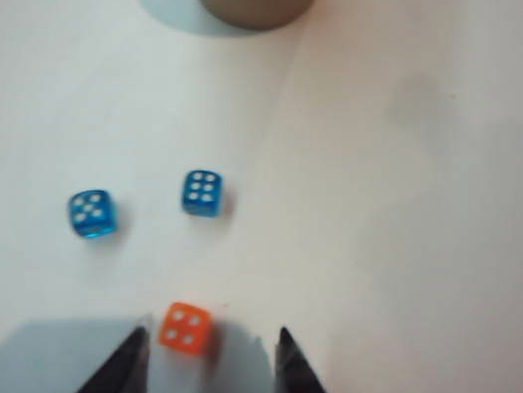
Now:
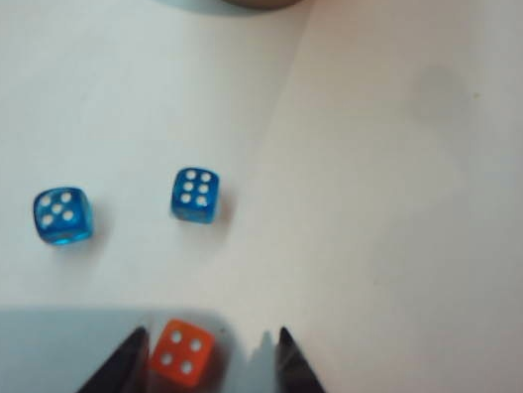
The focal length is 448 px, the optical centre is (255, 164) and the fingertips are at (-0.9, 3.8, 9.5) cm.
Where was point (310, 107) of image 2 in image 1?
[302, 115]
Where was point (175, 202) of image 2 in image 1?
[185, 200]
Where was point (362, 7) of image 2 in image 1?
[351, 22]
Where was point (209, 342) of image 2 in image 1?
[206, 318]
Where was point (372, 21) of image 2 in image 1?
[361, 34]
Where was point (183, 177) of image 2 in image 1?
[191, 178]
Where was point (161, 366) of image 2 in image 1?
[166, 340]
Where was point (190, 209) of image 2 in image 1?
[197, 205]
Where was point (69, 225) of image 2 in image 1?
[98, 221]
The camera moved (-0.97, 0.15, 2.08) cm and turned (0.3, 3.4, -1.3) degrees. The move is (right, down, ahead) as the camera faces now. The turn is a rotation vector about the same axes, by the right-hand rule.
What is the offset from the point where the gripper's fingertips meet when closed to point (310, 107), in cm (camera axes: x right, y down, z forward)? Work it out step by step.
Match in image 1: (302, 115)
Lens distortion: small
With the camera's turn undone = (302, 115) rotated by (-0.3, -3.4, 1.3) degrees = (276, 118)
Parallax in x = 276 − 310 = -34 px
Pixels from centre = 276 − 255 = 21 px
Depth = (focal length × move right − pixels from centre × move ahead) / parallax = (448 × (-0.97) − 21 × 2.08) / (-34) = (-434.56 − 43.68) / (-34) = -478.24 / (-34) = 14.1 cm
Right of the camera = (x − centre x) × depth / focal length = (310 − 255) × 14.1 / 448 = 1.7 cm
Down from the camera = (y − centre y) × depth / focal length = (107 − 164) × 14.1 / 448 = -1.8 cm
Offset = (right, down, depth) − fingertips = (1.7, -1.8, 14.1) − (-0.9, 3.8, 9.5) = (2.6, -5.6, 4.6) cm
Between the fingers? no
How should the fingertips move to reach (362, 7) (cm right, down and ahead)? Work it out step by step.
Match in image 1: (351, 22)
Lens distortion: small
With the camera's turn undone = (351, 22) rotated by (-0.3, -3.4, 1.3) degrees = (326, 28)
Parallax in x = 326 − 362 = -36 px
Pixels from centre = 326 − 255 = 71 px
Depth = (focal length × move right − pixels from centre × move ahead) / parallax = (448 × (-0.97) − 71 × 2.08) / (-36) = (-434.56 − 147.68) / (-36) = -582.24 / (-36) = 16.2 cm
Right of the camera = (x − centre x) × depth / focal length = (362 − 255) × 16.2 / 448 = 3.9 cm
Down from the camera = (y − centre y) × depth / focal length = (7 − 164) × 16.2 / 448 = -5.7 cm
Offset = (right, down, depth) − fingertips = (3.9, -5.7, 16.2) − (-0.9, 3.8, 9.5) = (4.8, -9.5, 6.7) cm
Between the fingers? no
